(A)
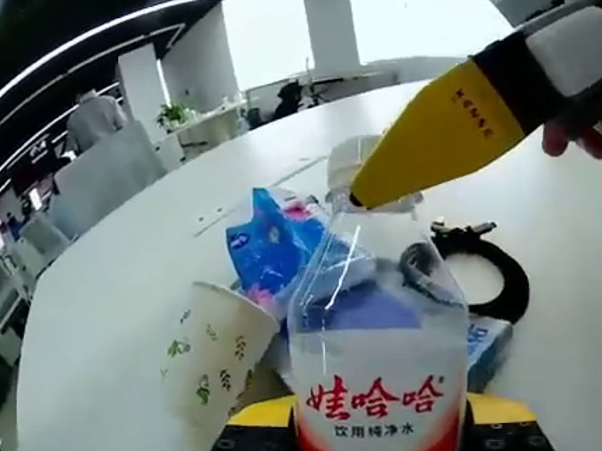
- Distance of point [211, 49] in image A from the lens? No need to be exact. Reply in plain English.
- From the lens, point [211, 49] in image A is about 418 centimeters away.
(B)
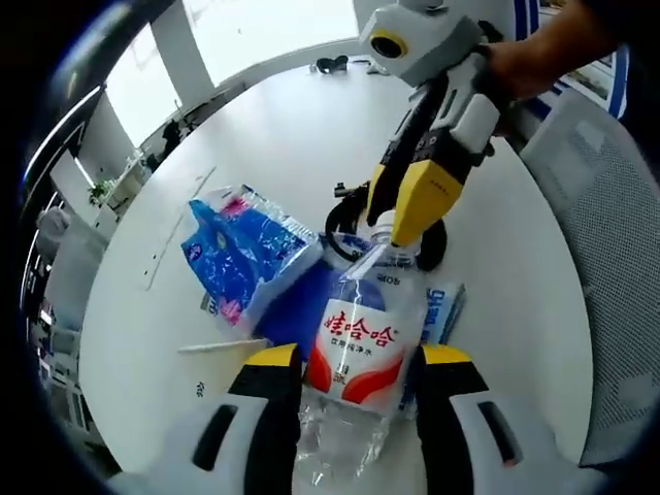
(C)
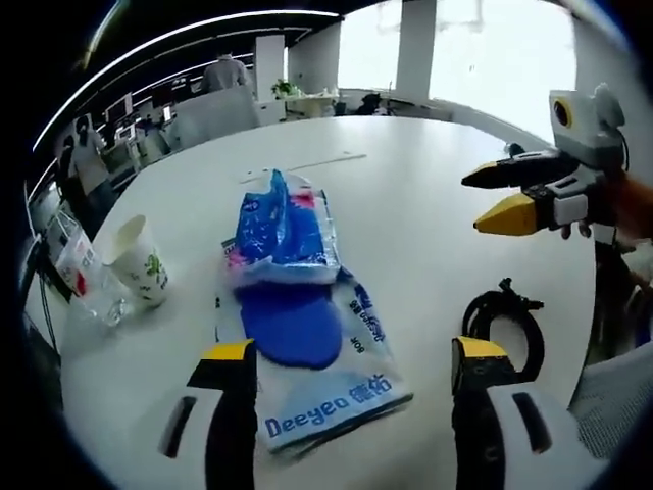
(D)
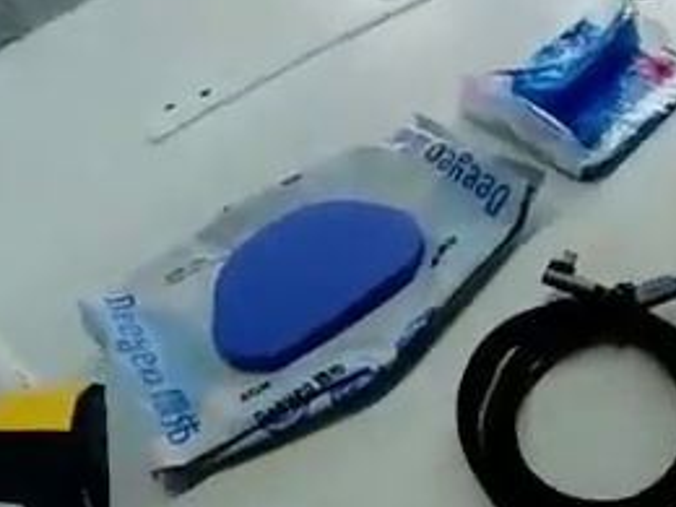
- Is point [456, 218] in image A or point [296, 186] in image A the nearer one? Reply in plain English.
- Looking at point [456, 218] in image A and point [296, 186] in image A, what sits nearer the lens is point [456, 218] in image A.
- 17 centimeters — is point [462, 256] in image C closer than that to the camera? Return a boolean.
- false
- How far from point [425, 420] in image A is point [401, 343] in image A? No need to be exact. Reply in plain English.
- The segment joining point [401, 343] in image A and point [425, 420] in image A has a length of 2 centimeters.
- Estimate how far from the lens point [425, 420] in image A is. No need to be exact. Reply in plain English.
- Point [425, 420] in image A appears at a camera distance of 6 centimeters.
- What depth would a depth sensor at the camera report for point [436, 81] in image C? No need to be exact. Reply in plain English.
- Point [436, 81] in image C lies at roughly 191 centimeters from the camera.
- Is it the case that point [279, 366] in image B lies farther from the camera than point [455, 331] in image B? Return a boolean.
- false
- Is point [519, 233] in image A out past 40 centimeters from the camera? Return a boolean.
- false
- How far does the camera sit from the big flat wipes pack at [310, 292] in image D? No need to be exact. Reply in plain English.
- The camera depth at the big flat wipes pack at [310, 292] in image D is 25 centimeters.
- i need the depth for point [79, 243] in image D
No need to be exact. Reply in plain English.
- Measured from the camera, point [79, 243] in image D is 34 centimeters away.
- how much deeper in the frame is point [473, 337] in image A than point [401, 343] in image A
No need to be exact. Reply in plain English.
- Behind point [401, 343] in image A, at a greater camera distance, sits point [473, 337] in image A, by 9 centimeters.
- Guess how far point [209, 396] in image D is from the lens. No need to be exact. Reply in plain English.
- Measured from the camera, point [209, 396] in image D is 23 centimeters away.
